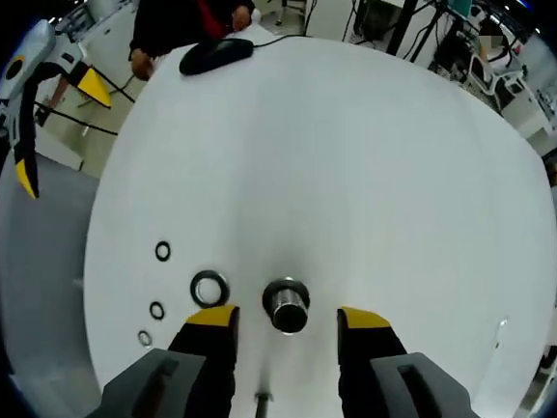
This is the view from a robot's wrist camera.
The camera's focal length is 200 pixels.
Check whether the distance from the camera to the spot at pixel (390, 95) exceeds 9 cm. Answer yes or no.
yes

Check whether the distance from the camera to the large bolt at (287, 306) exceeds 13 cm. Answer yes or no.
no

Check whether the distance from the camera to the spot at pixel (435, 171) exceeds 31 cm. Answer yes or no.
no

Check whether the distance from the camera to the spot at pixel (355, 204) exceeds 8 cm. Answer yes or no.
yes

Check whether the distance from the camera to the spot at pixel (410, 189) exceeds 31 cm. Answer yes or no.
no

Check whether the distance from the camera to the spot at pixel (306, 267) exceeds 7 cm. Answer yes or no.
yes

